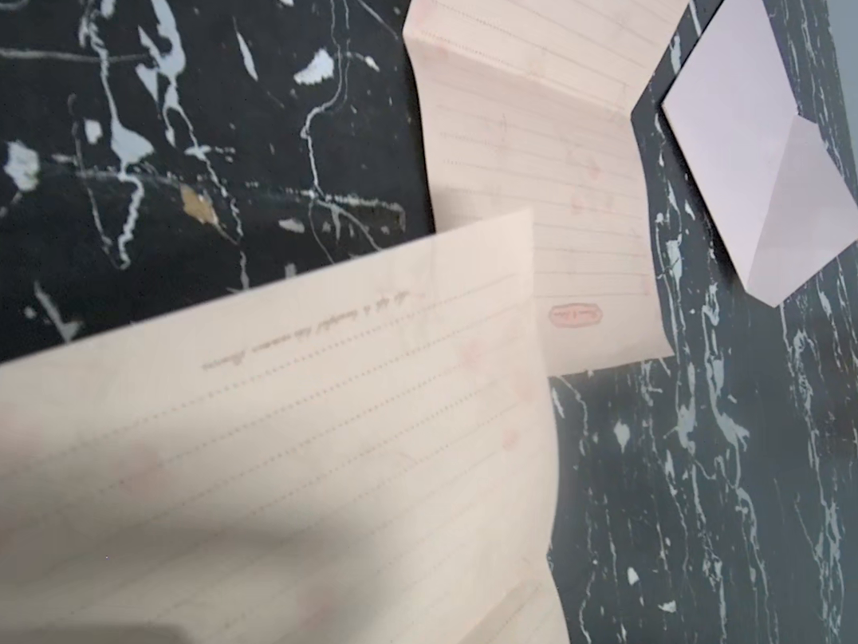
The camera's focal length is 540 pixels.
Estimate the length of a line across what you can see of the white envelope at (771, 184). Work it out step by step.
Actual size ≈ 14.8 cm
Edge pixels: (703, 31), (812, 274)
Apparent size = √((812 - 703)² + (274 - 31)²) = 266 px
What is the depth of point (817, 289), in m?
0.389
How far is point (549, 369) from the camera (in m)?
0.185
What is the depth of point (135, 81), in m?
0.112
